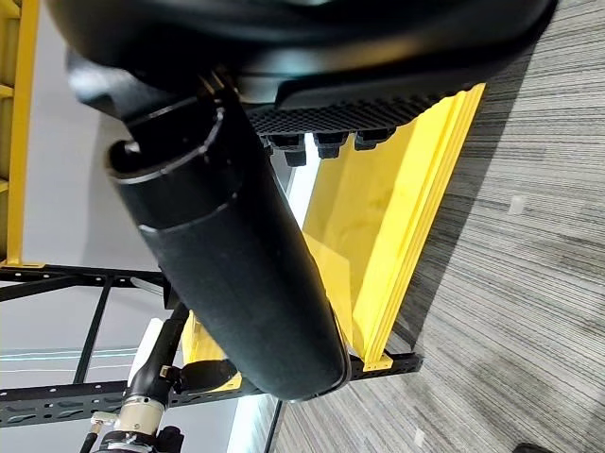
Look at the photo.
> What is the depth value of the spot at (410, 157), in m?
0.620 meters
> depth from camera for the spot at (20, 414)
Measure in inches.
15.7 inches
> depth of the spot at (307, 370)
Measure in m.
0.084 meters
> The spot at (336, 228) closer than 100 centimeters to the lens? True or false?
true
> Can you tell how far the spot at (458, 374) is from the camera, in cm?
65.5 centimeters
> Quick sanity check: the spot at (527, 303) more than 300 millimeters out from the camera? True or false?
true
